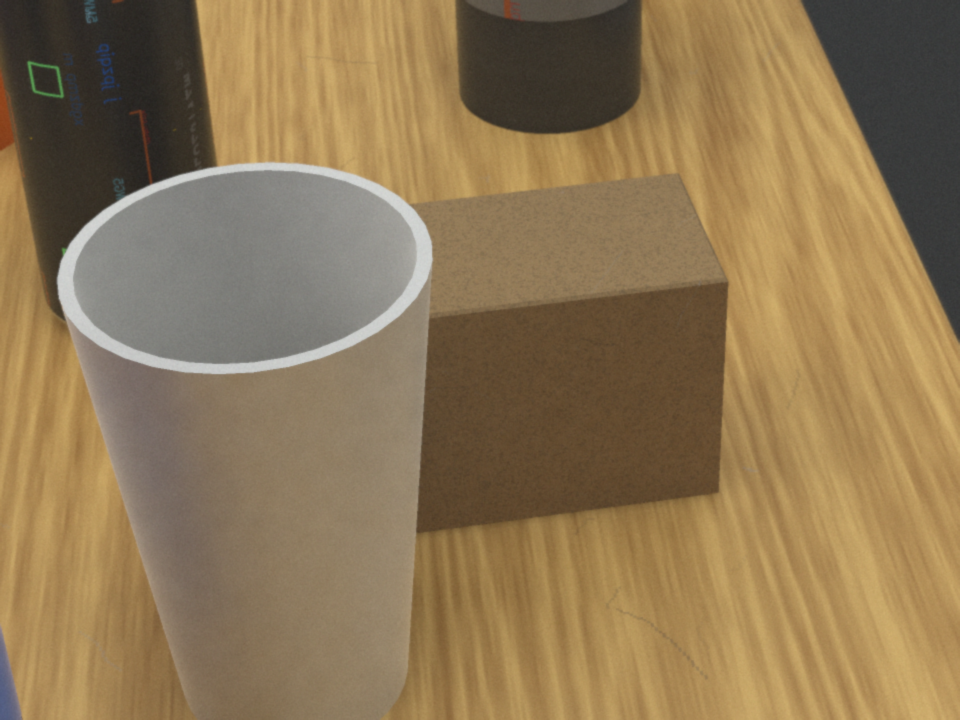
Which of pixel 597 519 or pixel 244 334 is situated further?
pixel 597 519

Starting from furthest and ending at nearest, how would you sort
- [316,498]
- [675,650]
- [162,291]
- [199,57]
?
[199,57] > [675,650] > [162,291] > [316,498]

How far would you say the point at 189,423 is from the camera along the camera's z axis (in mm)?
388

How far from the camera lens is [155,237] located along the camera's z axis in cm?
43.3

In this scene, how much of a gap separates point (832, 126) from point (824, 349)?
0.12 m

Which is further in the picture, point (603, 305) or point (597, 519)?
point (597, 519)

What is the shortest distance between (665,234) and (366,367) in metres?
0.13

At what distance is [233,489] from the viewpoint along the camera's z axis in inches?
15.70

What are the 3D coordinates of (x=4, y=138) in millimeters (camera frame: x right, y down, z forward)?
(-152, -71, 664)

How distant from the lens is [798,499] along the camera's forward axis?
517 mm

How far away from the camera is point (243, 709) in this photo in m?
0.45

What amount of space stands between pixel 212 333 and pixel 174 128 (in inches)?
4.37

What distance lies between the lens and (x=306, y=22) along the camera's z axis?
728mm

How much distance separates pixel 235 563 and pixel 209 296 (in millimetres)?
64

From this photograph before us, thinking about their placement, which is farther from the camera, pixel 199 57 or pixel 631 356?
pixel 199 57

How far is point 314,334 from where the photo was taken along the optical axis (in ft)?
1.49

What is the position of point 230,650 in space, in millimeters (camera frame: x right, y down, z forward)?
(-52, 60, 433)

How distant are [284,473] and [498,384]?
3.95 inches

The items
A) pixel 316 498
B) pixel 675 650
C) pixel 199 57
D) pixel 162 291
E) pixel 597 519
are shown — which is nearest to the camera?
pixel 316 498

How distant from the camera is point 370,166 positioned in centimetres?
65.0

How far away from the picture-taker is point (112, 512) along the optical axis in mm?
521

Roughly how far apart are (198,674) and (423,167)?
0.24 metres

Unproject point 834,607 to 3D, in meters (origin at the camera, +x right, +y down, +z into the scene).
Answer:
(0.083, 0.058, 0.486)
